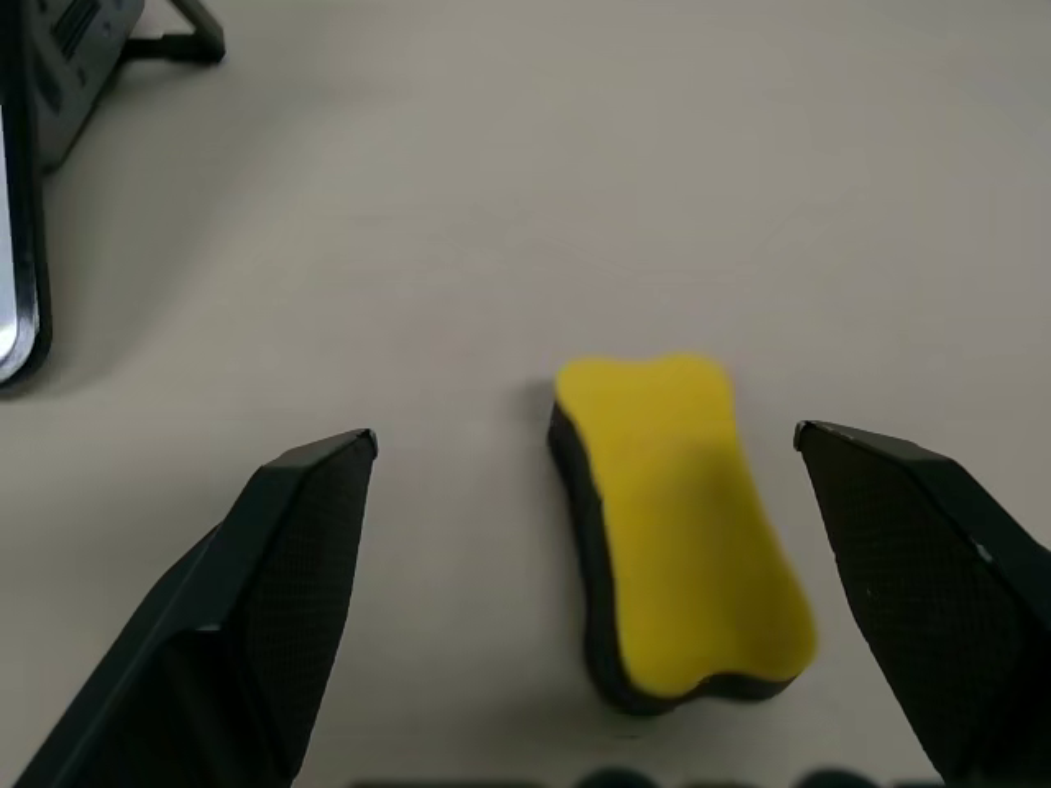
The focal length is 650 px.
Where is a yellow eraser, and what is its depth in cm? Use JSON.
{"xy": [679, 526], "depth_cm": 11.4}
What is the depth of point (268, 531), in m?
0.066
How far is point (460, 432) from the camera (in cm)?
14.0
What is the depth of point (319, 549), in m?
0.077
